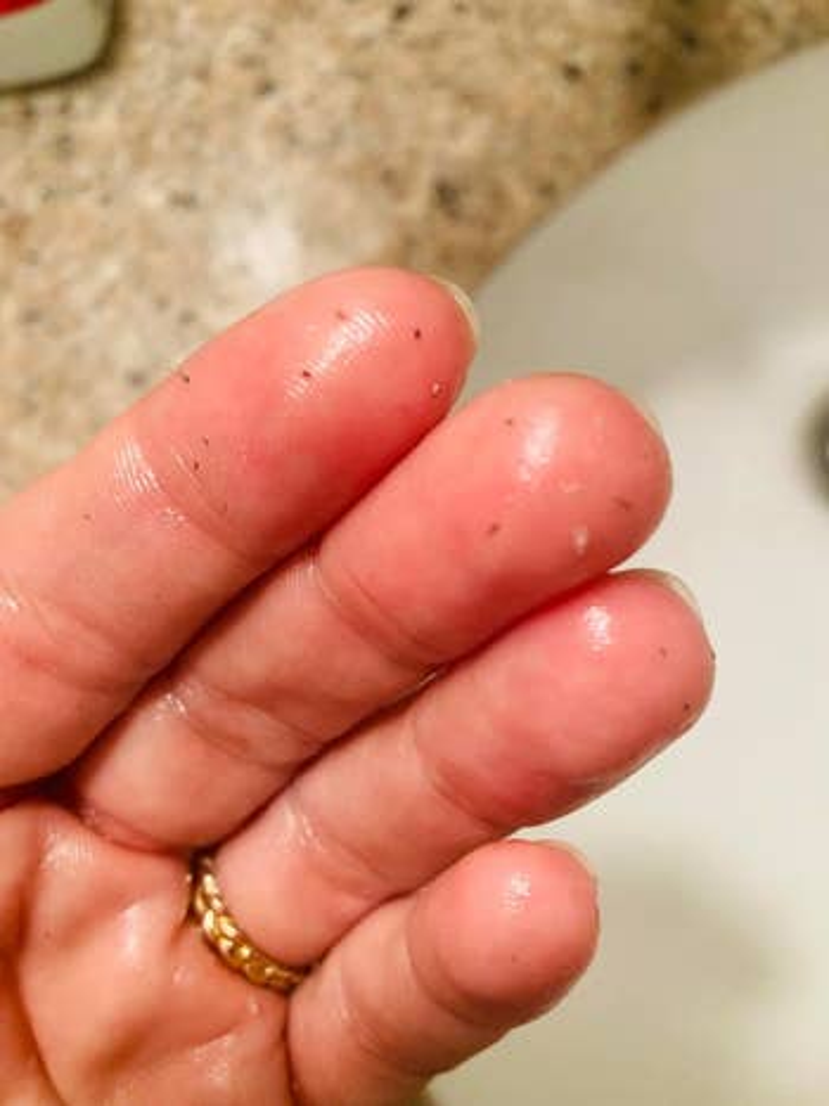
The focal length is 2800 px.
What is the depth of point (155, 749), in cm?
32.6
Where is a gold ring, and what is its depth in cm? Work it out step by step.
Pixel: (233, 934)
Edge pixels: (193, 863), (283, 993)
Size in the image = √((283 - 193)² + (993 - 863)²) = 158 px
True size ≈ 1.9 cm
Distance = focal length · true size / size in the image = 2800 · 1.9 / 158 = 33.7 cm
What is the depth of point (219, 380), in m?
0.293
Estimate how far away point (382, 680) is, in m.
0.308
